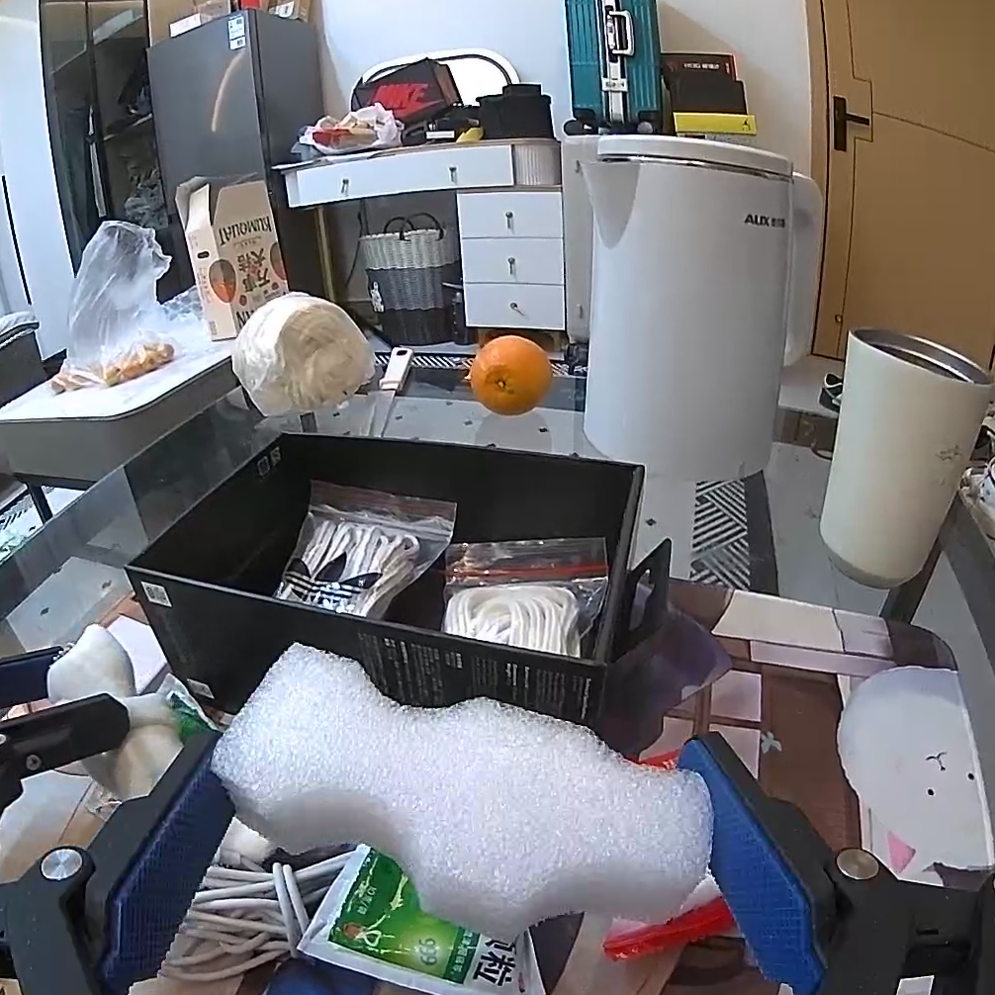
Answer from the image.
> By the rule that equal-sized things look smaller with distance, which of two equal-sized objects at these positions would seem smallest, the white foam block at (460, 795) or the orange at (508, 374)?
the orange
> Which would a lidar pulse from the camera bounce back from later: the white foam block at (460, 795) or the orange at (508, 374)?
the orange
